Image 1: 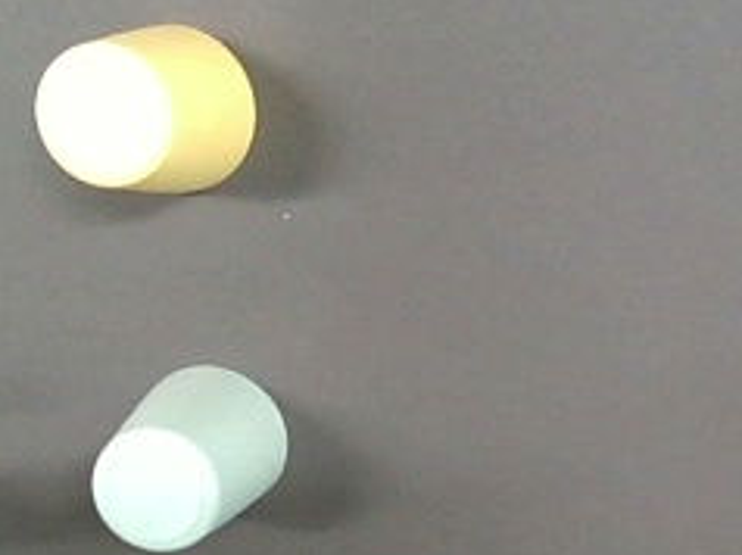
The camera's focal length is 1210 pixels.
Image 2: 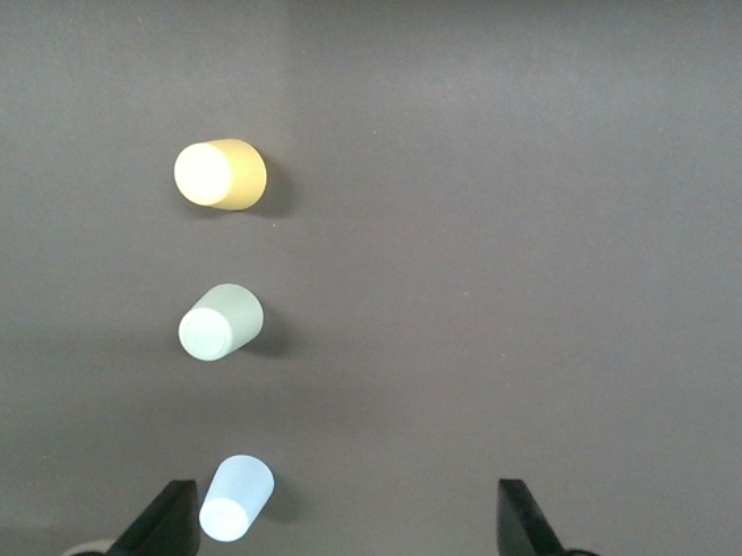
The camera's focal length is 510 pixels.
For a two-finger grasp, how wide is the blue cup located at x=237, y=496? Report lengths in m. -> 0.065 meters.
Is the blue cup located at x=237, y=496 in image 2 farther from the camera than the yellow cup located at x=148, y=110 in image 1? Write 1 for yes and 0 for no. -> 1
